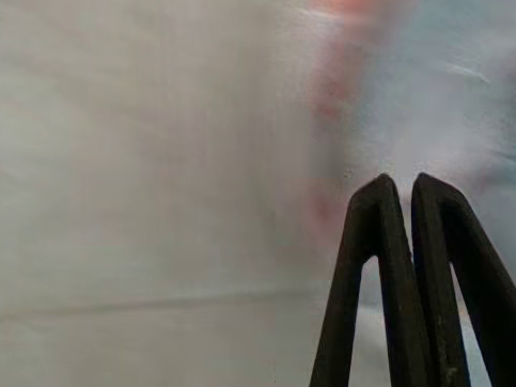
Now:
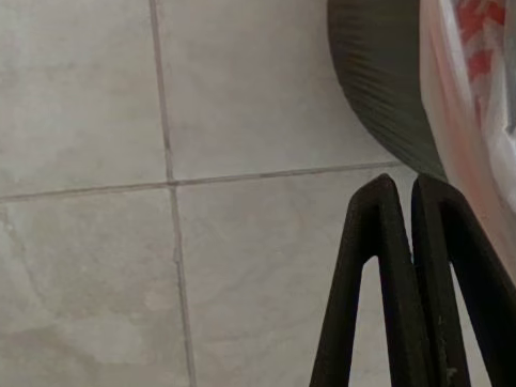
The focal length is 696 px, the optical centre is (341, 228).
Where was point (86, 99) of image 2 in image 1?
[105, 232]
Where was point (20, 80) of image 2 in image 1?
[55, 217]
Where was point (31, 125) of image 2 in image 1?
[61, 253]
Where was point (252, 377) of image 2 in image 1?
out of view
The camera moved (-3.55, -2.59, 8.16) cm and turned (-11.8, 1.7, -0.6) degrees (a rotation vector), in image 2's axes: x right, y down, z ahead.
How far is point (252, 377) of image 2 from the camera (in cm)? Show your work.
Match in image 1: out of view, so can't triangulate
Depth ≈ 44.5 cm
